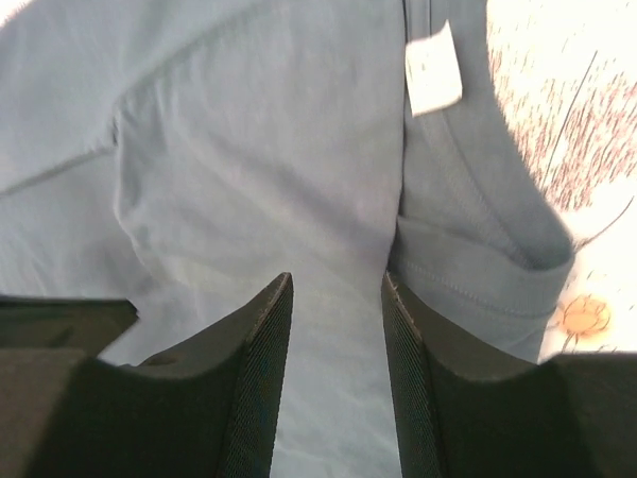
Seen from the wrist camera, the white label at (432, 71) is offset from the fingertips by 4 centimetres to the right.
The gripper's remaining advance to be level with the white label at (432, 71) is 8 centimetres.
